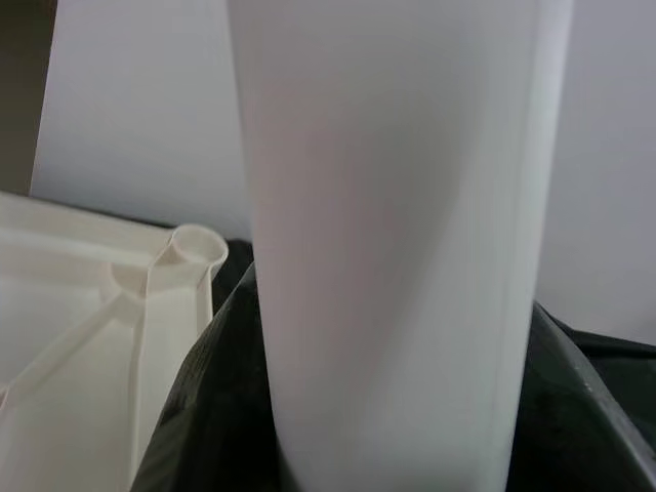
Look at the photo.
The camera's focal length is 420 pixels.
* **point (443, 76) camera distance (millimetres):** 49
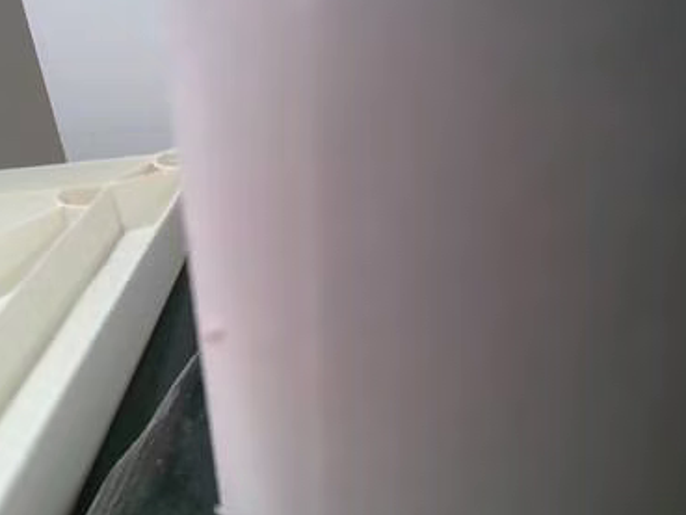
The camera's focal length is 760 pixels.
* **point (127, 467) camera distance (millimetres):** 70
